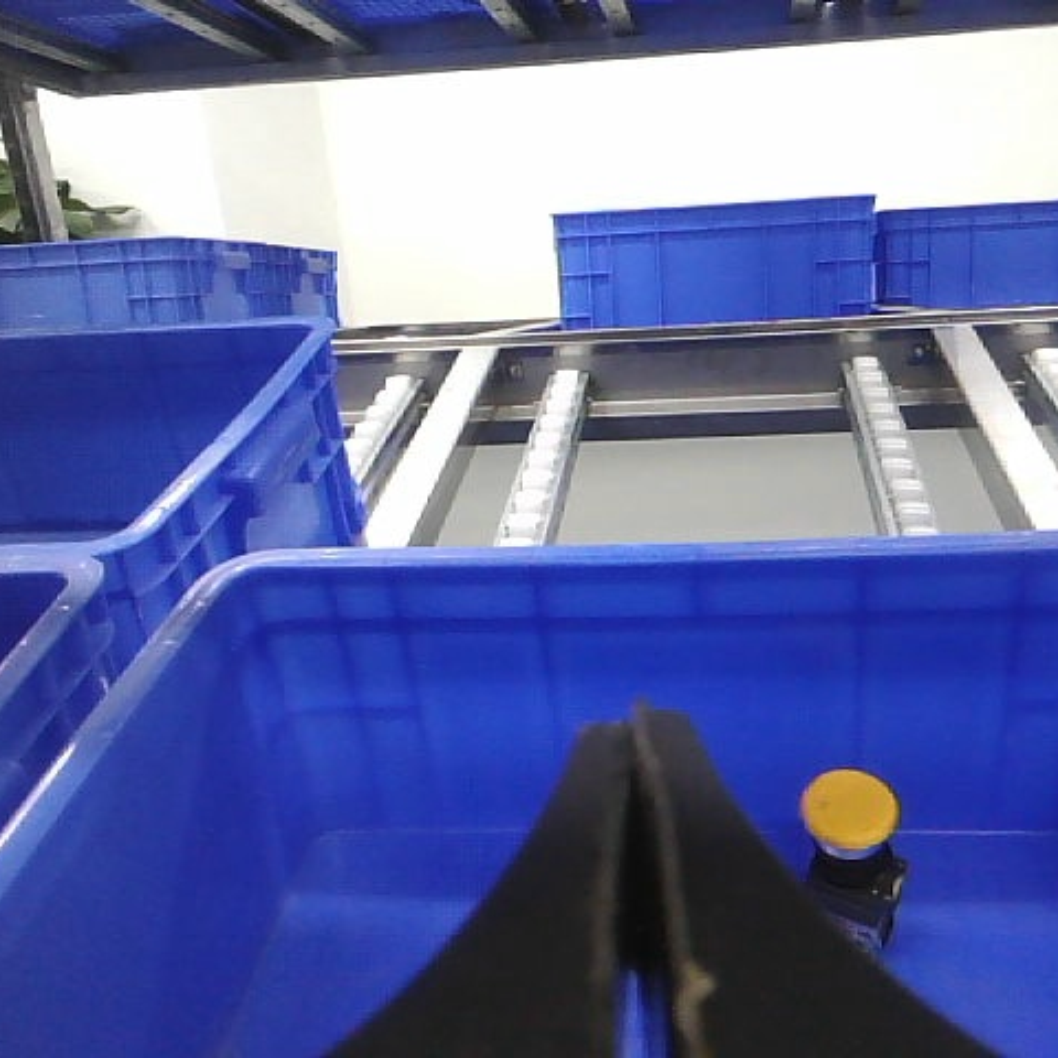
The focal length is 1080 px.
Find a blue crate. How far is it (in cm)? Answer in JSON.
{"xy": [763, 258], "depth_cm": 139.0}
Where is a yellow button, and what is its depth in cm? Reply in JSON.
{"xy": [847, 805], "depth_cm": 43.1}
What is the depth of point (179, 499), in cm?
53.4
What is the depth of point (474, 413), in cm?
100.3
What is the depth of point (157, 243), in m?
1.481
